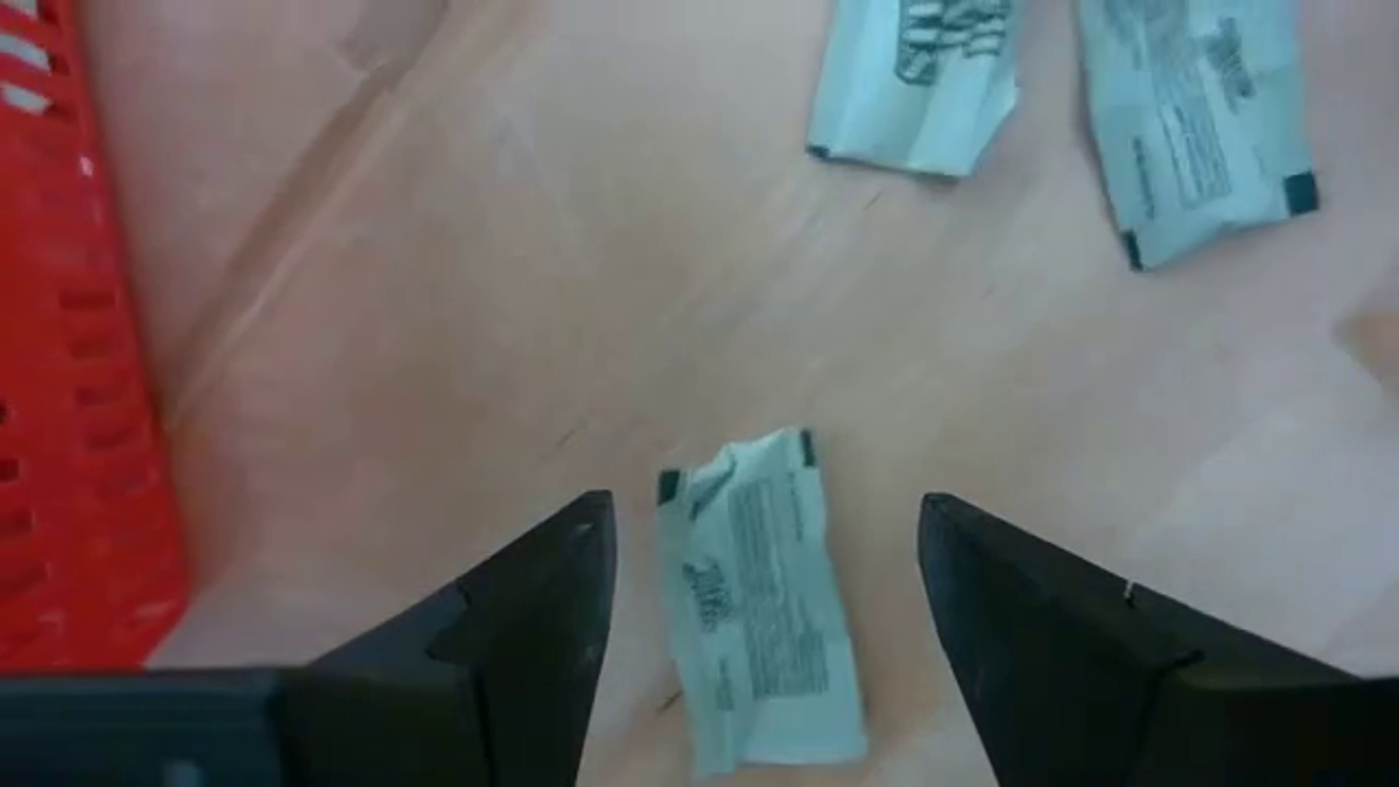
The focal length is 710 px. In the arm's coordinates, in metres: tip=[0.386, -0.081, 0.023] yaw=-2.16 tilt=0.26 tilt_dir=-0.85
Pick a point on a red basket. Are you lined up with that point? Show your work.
Red basket: pixel (95, 569)
Where the gripper would land: (761, 507)
Gap right in the picture: about -0.100 m
Gap up in the picture: about -0.005 m
Picture right, in the arm's axes = (cos(yaw), sin(yaw)) = (cos(-2.16), sin(-2.16)) = (-0.556, -0.831)
Picture up, in the arm's axes = (-sin(yaw), cos(yaw)) = (0.831, -0.556)
Move = gap right * picture right + gap up * picture up = -0.100 * (-0.556, -0.831) + (-0.005) * (0.831, -0.556) = (0.051, 0.086) m
Target = tip + move = (0.386, -0.081) + (0.051, 0.086) = (0.437, 0.005) m
Distance to move = sqrt(0.051^2 + 0.086^2) = 0.100 m
Lined up (within 0.02 m)? 0.100 >= 0.02, so no
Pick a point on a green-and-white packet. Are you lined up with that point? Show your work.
Green-and-white packet: pixel (759, 635)
Where the gripper would land: (761, 507)
Gap right in the picture: about 0.000 m
Gap up in the picture: about -0.024 m
Picture right, in the arm's axes = (cos(yaw), sin(yaw)) = (cos(-2.16), sin(-2.16)) = (-0.556, -0.831)
Picture up, in the arm's axes = (-sin(yaw), cos(yaw)) = (0.831, -0.556)
Move = gap right * picture right + gap up * picture up = 0.000 * (-0.556, -0.831) + (-0.024) * (0.831, -0.556) = (-0.020, 0.013) m
Target = tip + move = (0.386, -0.081) + (-0.020, 0.013) = (0.366, -0.068) m
Distance to move = sqrt((-0.020)^2 + 0.013^2) = 0.024 m
Lined up (within 0.02 m)? 0.024 >= 0.02, so no
